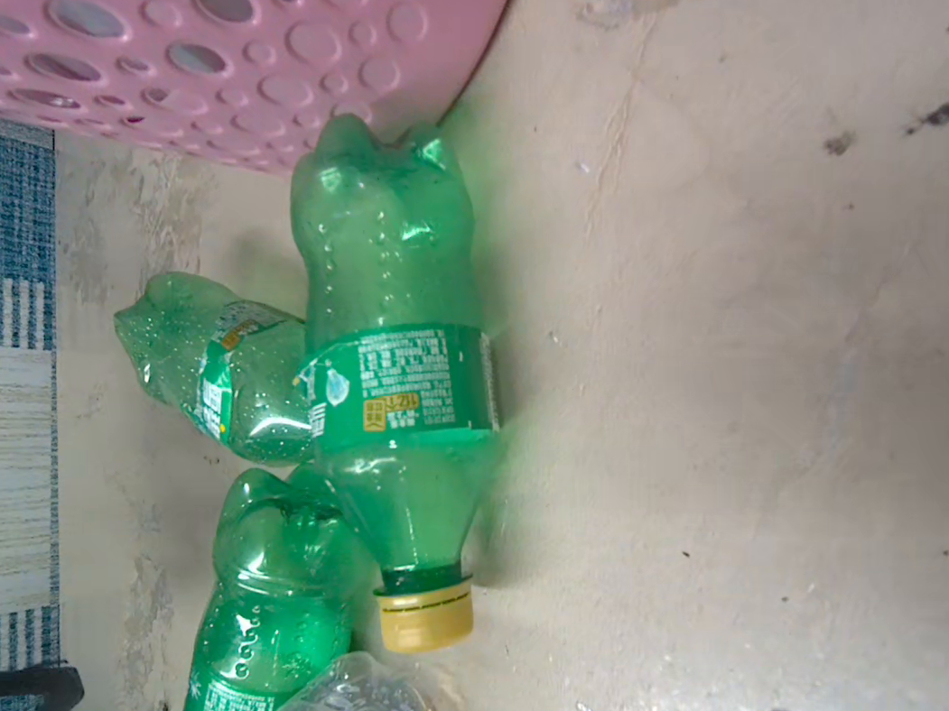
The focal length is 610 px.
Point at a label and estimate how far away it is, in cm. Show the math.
Location: (398, 382)
Edges: (307, 395), (492, 373)
Size in the image = sqrt((492 - 307)^2 + (395 - 373)^2) = 186 px
True size: about 5.8 cm
Distance = focal length * true size / size in the image = 610 * 5.8 / 186 = 19.0 cm
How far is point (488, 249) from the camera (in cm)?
23.0
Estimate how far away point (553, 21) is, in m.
0.210
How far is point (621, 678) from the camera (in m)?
0.191
